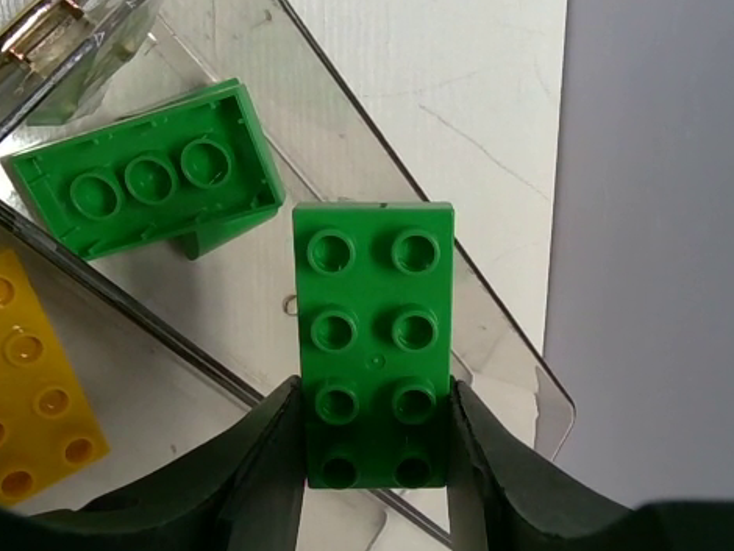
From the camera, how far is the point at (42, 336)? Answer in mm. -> Approximately 162 mm.
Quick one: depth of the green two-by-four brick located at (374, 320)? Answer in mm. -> I'd estimate 127 mm.
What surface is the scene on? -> The things are on a whitish, scuffed surface with a plain grey area beside it.
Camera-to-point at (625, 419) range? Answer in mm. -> Maybe 309 mm.
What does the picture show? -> A black gripper holds a green toy brick above a clear plastic container, with another green brick and a yellow one nearby.
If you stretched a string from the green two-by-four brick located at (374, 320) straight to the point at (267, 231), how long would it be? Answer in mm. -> roughly 106 mm
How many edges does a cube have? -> A cube has twelve edges.
